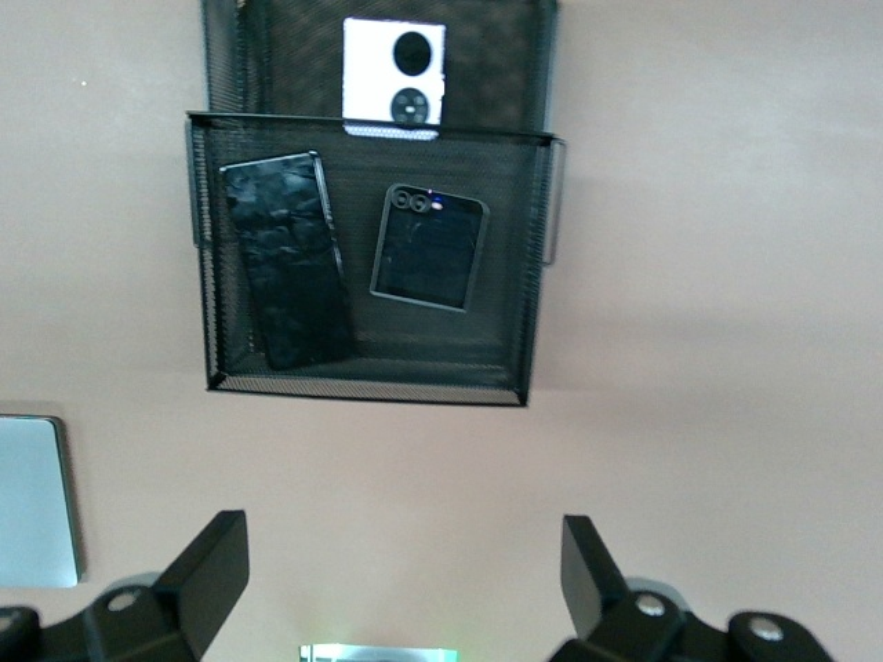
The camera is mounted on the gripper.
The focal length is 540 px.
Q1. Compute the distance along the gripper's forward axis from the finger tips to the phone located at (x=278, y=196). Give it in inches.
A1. 9.6

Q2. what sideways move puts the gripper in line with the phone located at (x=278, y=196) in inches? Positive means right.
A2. -4.3

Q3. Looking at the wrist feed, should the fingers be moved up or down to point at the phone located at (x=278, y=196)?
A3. up

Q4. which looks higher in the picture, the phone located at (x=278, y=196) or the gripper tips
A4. the phone located at (x=278, y=196)

